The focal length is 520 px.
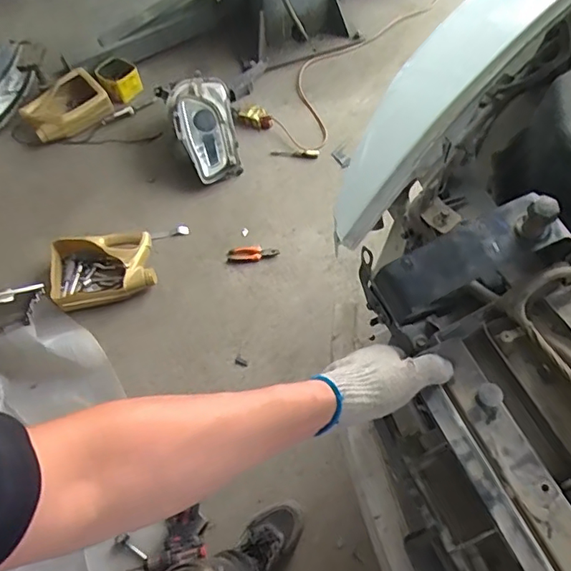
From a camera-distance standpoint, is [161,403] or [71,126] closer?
[161,403]

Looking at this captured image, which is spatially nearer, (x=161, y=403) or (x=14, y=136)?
(x=161, y=403)

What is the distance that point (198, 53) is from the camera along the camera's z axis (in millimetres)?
2201

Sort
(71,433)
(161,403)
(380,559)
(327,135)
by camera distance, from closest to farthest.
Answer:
1. (71,433)
2. (161,403)
3. (380,559)
4. (327,135)

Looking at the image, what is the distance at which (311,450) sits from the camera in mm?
1307

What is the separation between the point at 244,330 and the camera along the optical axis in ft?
4.998

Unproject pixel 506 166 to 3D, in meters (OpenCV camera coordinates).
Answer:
(0.302, -0.162, 0.715)

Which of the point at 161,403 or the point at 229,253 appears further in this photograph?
the point at 229,253

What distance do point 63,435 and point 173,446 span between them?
7.0cm

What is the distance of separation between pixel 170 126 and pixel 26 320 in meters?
0.772

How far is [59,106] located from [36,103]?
71 mm

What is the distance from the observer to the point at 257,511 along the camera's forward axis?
1.235m

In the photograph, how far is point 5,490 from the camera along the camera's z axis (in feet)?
0.855

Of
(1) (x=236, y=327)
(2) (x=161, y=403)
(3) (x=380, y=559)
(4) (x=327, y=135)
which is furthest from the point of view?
(4) (x=327, y=135)

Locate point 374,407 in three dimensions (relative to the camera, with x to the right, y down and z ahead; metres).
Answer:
(0.080, 0.110, 0.474)

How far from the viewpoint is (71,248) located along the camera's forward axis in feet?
5.107

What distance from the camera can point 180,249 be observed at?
1.619 metres

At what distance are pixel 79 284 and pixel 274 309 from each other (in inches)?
23.27

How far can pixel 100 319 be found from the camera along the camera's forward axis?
5.328 feet

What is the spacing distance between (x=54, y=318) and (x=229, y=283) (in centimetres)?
52.3

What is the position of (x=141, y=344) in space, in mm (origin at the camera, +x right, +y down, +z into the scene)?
(-441, 180, 1605)

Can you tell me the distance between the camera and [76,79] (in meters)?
1.923

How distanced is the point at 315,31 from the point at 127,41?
69.6cm
